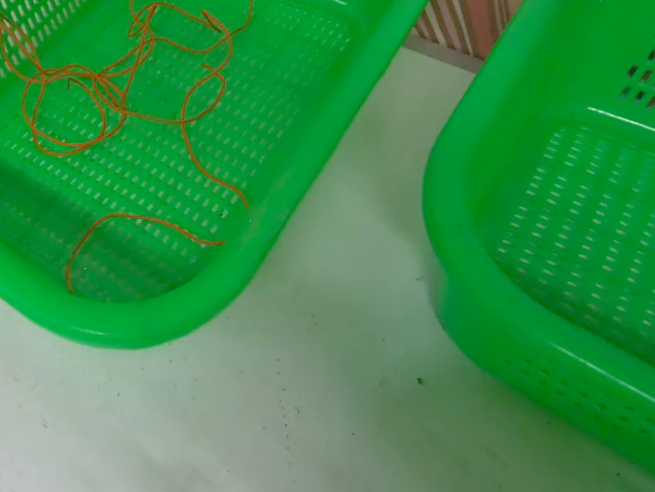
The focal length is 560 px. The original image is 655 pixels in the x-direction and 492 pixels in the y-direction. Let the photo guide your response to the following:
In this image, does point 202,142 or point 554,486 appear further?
point 202,142

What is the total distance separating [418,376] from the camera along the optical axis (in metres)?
0.319

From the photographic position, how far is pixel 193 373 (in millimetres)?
291

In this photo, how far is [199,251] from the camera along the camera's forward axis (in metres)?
0.324

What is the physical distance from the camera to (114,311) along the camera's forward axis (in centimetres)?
20.0

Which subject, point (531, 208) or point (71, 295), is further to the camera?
point (531, 208)

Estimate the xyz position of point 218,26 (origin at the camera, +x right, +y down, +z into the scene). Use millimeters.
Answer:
(-82, -158, 419)

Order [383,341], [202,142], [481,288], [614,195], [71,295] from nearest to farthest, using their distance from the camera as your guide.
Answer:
[71,295] < [481,288] < [383,341] < [202,142] < [614,195]

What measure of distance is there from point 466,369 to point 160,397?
157mm

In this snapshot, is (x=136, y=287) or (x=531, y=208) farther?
(x=531, y=208)

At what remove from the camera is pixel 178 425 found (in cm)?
27.7

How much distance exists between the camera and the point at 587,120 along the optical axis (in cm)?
42.4

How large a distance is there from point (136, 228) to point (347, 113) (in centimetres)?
13.9

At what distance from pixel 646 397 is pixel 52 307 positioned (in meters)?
0.202

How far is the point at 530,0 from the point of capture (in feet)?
1.086

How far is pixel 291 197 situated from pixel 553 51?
0.200 m

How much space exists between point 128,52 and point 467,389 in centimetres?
29.8

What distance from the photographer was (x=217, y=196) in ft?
1.130

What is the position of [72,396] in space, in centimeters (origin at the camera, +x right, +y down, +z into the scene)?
(-13.0, 7.5, 27.0)

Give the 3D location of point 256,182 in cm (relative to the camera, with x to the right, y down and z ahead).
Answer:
(-4.6, -3.7, 35.6)

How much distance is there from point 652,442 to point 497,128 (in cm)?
13.7

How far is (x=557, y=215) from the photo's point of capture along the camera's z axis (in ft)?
1.265

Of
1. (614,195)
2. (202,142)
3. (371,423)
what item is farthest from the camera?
(614,195)
